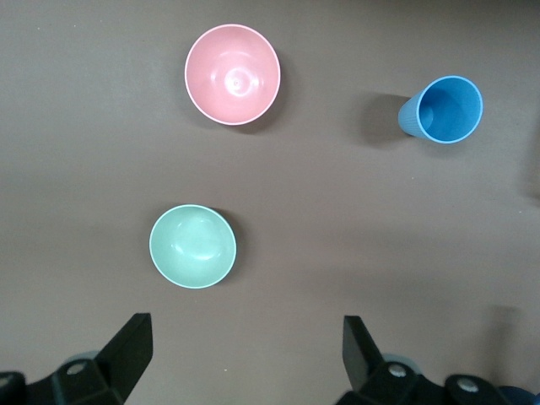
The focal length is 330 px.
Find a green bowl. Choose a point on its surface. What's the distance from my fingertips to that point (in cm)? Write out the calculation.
Where the fingertips would meet: pixel (250, 322), depth ≈ 16.4 cm
Green bowl: pixel (191, 240), depth ≈ 55.1 cm
Forward = object depth − fingertip depth = 55.1 − 16.4 = 38.7 cm
Right of the fingertips ≈ -12.4 cm
Down from the fingertips ≈ 0.1 cm
Total distance = √(forward² + right² + down²) = √(38.7² + (-12.4)² + 0.1²) = 40.6 cm
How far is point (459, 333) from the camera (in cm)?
57.0
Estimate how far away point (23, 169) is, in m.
0.54
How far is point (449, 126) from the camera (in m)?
0.46
